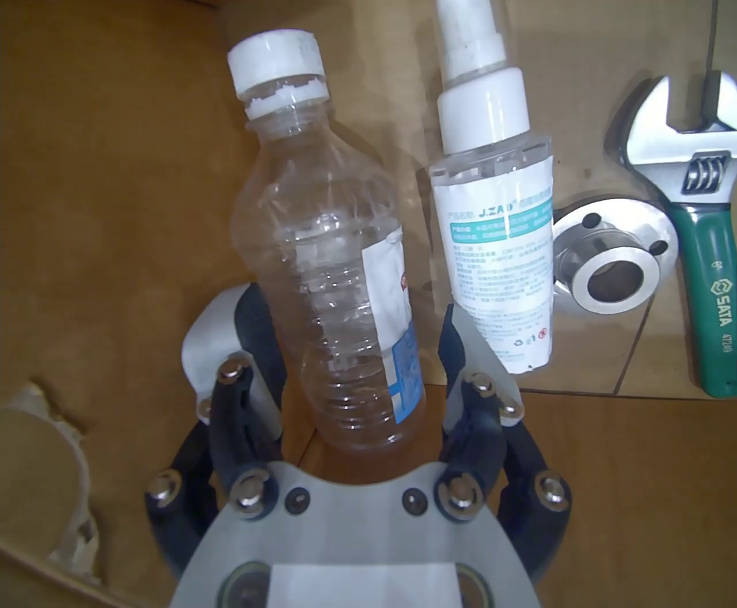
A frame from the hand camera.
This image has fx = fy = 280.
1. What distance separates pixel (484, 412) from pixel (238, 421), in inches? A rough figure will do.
around 3 inches
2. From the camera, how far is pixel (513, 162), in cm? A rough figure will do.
around 11 centimeters
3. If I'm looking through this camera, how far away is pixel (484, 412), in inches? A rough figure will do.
around 3 inches
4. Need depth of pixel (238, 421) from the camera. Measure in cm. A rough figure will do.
around 8 centimeters
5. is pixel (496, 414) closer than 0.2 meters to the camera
yes
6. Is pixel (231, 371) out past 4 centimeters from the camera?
yes
